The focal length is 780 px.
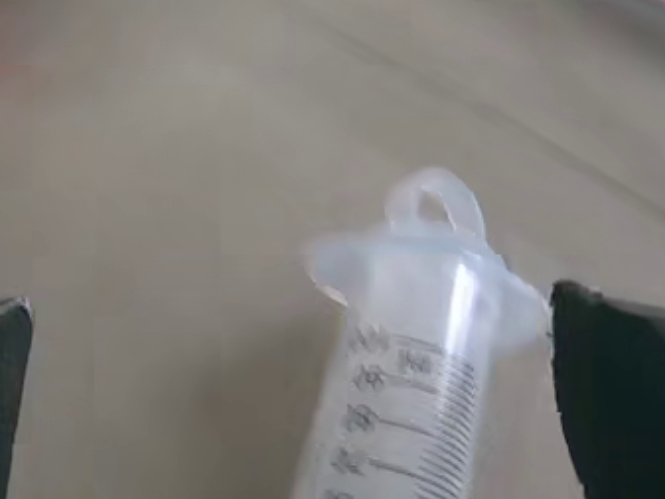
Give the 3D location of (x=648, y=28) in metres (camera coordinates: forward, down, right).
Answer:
(0.263, -0.069, 0.097)

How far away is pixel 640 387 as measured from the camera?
84mm

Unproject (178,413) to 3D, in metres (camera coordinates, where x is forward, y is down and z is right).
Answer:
(0.182, 0.039, -0.037)

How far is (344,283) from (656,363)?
0.124 meters

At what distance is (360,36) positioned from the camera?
0.868ft

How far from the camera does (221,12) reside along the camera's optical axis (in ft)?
0.895

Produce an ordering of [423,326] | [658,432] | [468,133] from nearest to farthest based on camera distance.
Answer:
1. [658,432]
2. [423,326]
3. [468,133]

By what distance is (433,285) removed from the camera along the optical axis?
0.176 meters

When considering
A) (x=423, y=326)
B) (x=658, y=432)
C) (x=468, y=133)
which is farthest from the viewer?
(x=468, y=133)

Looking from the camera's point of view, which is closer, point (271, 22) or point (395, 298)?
point (395, 298)

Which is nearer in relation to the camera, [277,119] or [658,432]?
[658,432]

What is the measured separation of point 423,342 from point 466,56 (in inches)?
4.83

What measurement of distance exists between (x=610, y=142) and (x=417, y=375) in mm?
111

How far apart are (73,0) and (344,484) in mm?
208

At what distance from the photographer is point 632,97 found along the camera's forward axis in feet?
0.812

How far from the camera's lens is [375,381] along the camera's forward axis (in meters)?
0.165

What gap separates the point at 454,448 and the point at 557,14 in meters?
0.165

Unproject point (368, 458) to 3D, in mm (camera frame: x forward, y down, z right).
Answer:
(155, 42, 7)

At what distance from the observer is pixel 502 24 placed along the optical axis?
0.873 feet

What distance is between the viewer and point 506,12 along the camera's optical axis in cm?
26.9

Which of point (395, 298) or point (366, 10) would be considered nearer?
point (395, 298)

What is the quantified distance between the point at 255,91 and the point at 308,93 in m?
0.017

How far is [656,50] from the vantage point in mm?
257
